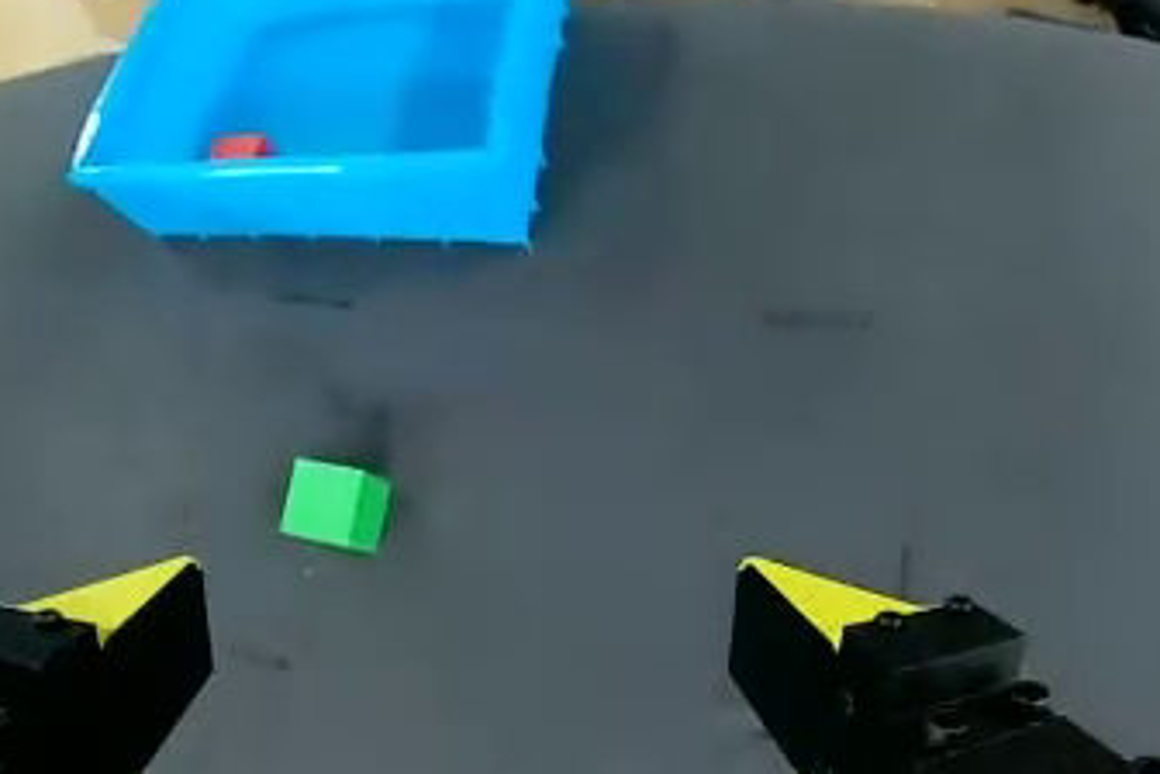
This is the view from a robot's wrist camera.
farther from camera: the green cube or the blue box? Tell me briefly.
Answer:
the blue box
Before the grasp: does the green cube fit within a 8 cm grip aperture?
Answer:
Yes.
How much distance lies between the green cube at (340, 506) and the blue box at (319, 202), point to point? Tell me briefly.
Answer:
Close to 12.6 cm.
